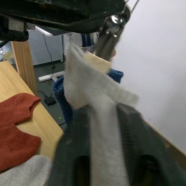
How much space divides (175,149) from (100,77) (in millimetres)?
1111

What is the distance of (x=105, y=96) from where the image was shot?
0.10 m

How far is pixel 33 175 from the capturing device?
24.3 cm

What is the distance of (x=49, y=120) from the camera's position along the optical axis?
351 millimetres

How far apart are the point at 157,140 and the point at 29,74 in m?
0.50

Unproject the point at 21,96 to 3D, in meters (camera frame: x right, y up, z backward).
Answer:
(-0.184, -0.010, -0.387)

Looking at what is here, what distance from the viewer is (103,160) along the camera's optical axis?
84 millimetres

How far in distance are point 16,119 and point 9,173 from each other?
0.12 metres

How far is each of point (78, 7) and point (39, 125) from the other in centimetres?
30.5

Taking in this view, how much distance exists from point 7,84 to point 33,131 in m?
0.21

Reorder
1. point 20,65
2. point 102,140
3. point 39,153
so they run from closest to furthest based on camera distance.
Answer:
point 102,140, point 39,153, point 20,65

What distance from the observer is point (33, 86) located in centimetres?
53.0

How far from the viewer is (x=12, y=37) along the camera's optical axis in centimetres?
12.3

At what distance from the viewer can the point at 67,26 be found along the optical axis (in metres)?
0.09

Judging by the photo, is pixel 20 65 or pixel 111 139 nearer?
pixel 111 139

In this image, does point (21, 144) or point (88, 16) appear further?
point (21, 144)

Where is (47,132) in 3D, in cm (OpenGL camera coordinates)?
(-9.8, -8.5, -32.2)

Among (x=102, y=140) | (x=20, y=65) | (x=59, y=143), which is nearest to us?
(x=59, y=143)

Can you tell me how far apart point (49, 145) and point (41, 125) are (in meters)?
0.06

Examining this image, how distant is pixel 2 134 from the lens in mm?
296

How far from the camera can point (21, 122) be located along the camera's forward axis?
335 mm

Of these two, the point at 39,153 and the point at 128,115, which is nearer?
the point at 128,115

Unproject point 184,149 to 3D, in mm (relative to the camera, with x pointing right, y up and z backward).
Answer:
(585, -362, -969)
